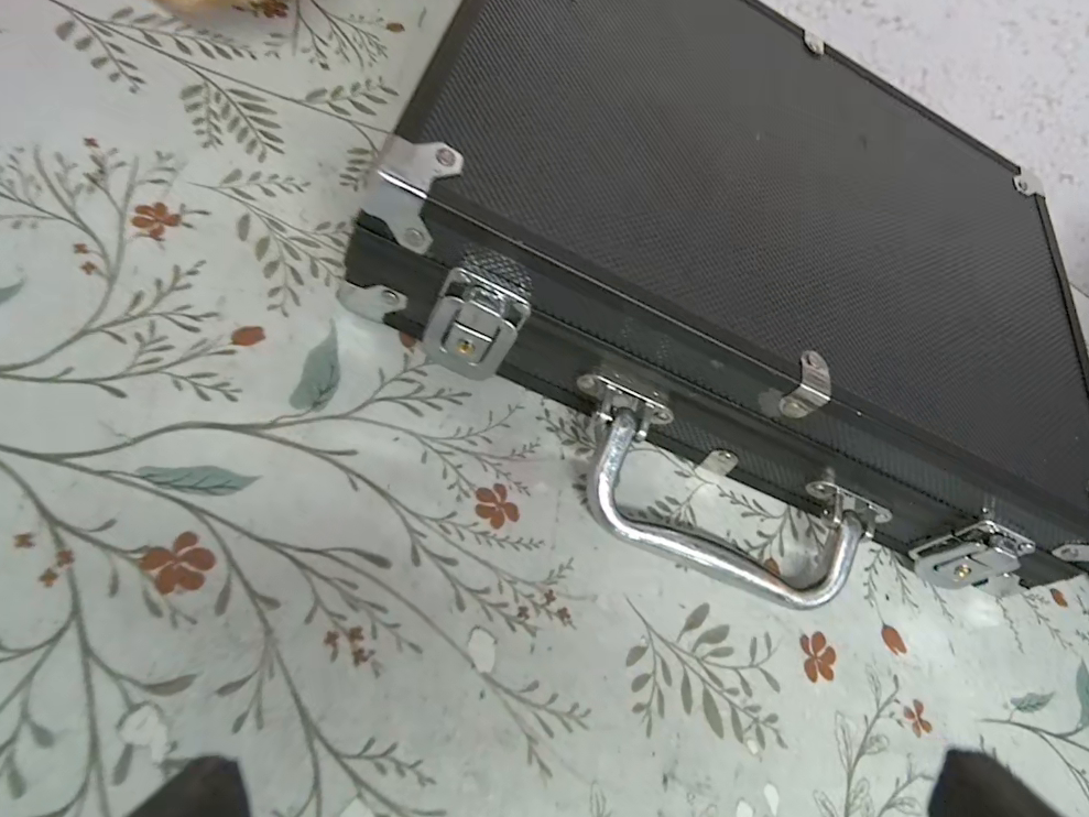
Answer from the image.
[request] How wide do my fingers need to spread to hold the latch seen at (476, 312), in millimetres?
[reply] 26
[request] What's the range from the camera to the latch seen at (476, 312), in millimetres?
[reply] 222
